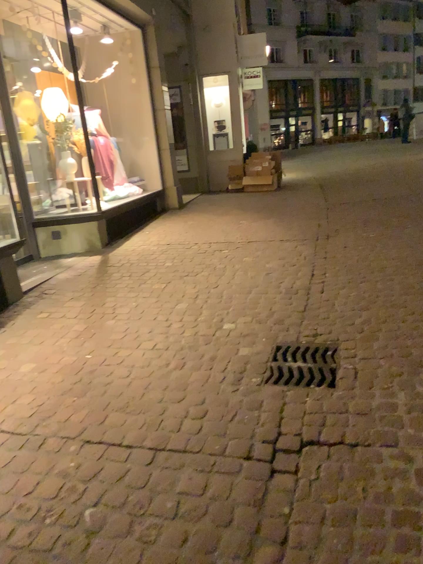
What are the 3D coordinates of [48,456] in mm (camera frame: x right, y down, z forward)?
(-713, 793, 2051)

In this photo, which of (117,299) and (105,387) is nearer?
(105,387)

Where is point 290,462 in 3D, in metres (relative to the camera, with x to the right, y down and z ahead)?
(0.32, 0.75, 1.87)

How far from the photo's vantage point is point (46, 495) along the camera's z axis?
5.99 ft

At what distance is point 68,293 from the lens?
4035 mm

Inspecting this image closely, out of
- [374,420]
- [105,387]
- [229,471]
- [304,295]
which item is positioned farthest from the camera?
[304,295]

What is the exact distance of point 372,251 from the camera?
4.29 metres

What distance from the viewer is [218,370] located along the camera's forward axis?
2.62m

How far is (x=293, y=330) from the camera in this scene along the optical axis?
9.84 feet

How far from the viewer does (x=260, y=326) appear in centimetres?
310

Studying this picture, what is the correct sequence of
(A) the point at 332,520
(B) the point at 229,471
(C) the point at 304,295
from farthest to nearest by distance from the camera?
1. (C) the point at 304,295
2. (B) the point at 229,471
3. (A) the point at 332,520

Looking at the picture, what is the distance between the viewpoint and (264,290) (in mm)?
3680

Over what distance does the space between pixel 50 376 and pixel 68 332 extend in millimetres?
594

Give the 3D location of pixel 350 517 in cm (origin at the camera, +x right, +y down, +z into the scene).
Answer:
(47, 82, 158)

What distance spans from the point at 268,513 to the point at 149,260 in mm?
3374

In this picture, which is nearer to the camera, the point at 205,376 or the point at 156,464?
the point at 156,464

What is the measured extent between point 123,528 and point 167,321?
1.74 meters

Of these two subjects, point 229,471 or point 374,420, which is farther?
point 374,420

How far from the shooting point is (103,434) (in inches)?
84.9

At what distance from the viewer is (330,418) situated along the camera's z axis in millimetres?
2082

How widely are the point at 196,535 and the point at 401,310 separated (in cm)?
203

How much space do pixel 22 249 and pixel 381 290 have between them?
2.97 meters

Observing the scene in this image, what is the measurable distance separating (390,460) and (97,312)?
94.6 inches
